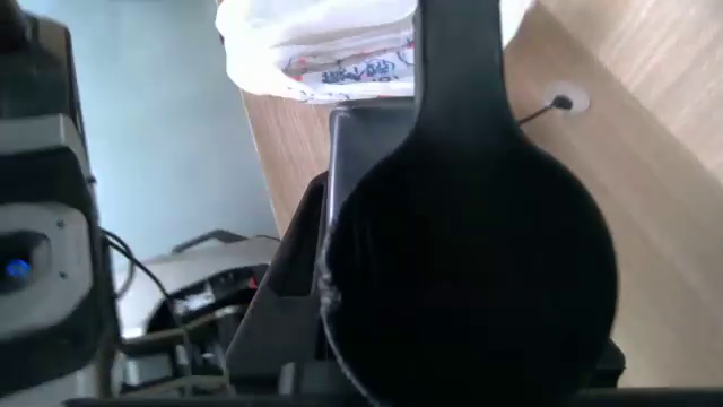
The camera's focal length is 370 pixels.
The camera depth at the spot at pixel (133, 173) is 130 centimeters.
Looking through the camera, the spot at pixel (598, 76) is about 51 centimeters away.
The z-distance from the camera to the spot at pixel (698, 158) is 42 centimeters.
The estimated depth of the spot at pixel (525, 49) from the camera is 53 centimeters.
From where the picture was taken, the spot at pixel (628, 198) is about 41 centimeters away.
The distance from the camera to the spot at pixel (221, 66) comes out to 154 centimeters.
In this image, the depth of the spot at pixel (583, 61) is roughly 52 centimeters.
